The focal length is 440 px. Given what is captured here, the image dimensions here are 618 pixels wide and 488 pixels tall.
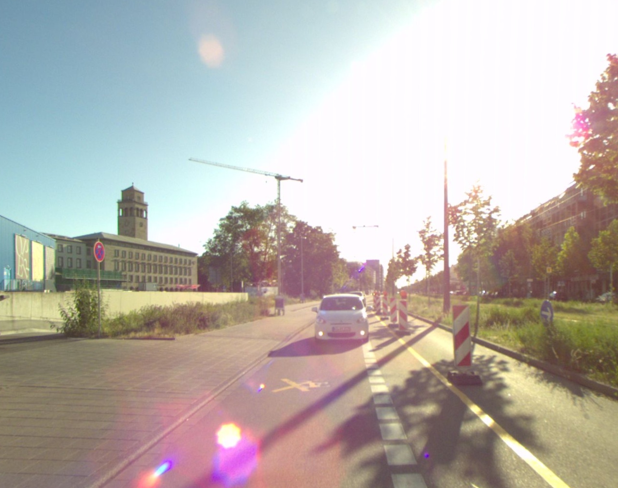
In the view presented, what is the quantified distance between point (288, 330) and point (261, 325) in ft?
8.76

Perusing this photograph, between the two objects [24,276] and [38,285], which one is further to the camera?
[38,285]

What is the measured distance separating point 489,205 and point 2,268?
41.3 m

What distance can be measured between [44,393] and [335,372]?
5032 mm

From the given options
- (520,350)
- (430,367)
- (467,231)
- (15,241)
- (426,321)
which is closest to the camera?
(430,367)

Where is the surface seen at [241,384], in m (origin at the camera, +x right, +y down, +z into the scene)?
(-1.21, 2.63, 8.05)

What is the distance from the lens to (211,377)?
27.7ft

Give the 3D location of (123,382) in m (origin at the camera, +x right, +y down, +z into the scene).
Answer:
(-3.23, 2.47, 7.83)

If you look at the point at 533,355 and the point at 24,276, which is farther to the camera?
the point at 24,276

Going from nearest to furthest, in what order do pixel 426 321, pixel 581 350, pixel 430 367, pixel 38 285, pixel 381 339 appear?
pixel 581 350 < pixel 430 367 < pixel 381 339 < pixel 426 321 < pixel 38 285

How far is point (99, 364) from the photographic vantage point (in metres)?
9.50

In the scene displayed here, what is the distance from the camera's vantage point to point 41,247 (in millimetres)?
52312

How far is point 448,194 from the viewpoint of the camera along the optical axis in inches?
923

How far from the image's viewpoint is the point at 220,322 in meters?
17.2

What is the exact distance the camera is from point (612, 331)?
832cm

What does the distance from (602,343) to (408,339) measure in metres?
7.38

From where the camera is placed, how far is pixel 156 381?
314 inches

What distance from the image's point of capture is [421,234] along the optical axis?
93.5 feet

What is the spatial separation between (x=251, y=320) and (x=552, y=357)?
16641 millimetres

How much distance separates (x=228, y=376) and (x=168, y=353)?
3126mm

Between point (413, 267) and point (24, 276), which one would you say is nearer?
point (413, 267)

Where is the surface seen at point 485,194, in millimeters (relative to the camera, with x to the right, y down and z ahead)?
(7077, -1900, 17262)

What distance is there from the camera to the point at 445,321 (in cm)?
1857
